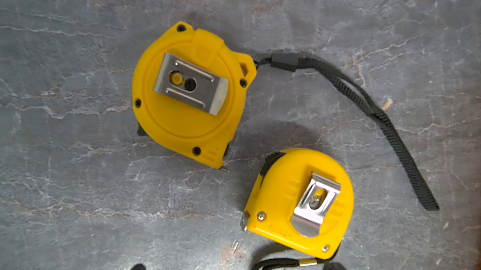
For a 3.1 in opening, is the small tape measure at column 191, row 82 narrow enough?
Yes
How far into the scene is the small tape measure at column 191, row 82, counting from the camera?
That's 4.8 in.
